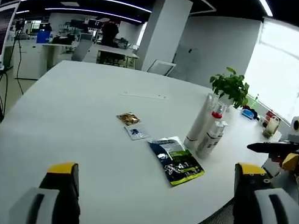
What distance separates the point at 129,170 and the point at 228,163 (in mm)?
340

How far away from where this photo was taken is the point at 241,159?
39.9 cm

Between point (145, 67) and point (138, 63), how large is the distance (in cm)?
25.1

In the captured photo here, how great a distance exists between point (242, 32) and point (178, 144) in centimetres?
304.7

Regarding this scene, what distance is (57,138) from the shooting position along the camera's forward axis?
10.46 inches

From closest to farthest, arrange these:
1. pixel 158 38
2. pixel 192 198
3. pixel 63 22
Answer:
pixel 192 198, pixel 158 38, pixel 63 22

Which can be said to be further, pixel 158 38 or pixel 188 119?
pixel 158 38

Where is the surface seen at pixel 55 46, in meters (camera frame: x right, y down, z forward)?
(-1.871, -1.258, 1.780)

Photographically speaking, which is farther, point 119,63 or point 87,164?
point 119,63

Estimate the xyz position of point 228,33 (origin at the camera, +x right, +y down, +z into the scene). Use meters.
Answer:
(1.832, -1.846, 2.179)

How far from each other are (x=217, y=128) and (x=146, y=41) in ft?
9.91

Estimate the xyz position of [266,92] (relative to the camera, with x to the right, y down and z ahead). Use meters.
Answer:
(2.132, -0.339, 1.611)

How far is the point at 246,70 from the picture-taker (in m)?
1.93

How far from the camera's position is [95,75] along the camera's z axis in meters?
0.75

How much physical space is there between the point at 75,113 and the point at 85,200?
0.29 metres

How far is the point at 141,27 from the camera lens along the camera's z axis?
5403 millimetres

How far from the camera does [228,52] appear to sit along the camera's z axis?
2258 millimetres

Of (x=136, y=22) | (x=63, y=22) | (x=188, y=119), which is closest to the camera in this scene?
(x=188, y=119)

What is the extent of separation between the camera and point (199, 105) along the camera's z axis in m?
0.82

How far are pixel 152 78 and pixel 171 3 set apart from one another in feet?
8.24

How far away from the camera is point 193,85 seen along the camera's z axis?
4.652 feet

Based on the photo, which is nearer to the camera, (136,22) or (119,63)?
(119,63)

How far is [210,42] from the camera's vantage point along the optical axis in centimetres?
265.0
